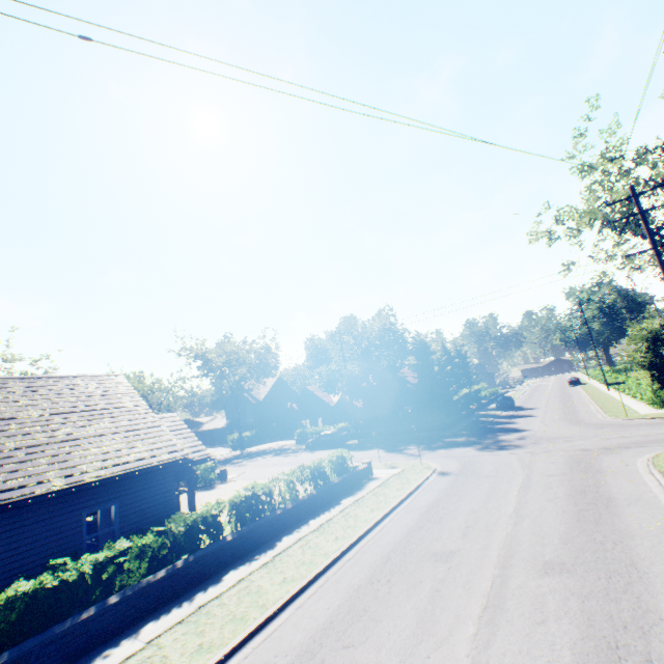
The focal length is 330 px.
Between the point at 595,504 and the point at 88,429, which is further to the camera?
the point at 88,429

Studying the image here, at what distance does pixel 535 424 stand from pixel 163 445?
2735cm

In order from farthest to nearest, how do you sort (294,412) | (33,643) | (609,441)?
(294,412) → (609,441) → (33,643)

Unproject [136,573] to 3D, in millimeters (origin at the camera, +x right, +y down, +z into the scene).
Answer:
(-5909, 7288, 10031)

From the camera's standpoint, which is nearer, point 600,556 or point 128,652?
point 128,652

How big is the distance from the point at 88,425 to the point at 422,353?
30512 millimetres

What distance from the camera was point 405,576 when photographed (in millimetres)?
8508

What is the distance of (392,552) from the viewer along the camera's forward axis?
9891 mm

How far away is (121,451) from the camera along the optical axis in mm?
12336

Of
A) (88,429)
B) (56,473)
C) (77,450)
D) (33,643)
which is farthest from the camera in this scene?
(88,429)

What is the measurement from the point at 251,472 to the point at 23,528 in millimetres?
19314

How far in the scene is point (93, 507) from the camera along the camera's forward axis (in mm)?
10797

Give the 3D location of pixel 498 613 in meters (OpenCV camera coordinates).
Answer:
(3.32, 5.61, 6.62)

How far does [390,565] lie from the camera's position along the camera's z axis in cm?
915

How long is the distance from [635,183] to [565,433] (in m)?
19.5

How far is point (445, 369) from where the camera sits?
4050cm

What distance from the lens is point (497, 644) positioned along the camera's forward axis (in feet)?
19.2

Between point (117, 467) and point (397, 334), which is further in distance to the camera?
point (397, 334)

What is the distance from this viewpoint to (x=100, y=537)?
583 inches

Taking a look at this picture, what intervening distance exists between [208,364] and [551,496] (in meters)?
49.2

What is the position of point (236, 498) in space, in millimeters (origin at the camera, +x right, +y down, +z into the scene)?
(-3602, 6250, 12461)

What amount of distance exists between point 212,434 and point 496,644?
69.0 meters

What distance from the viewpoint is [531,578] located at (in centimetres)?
754
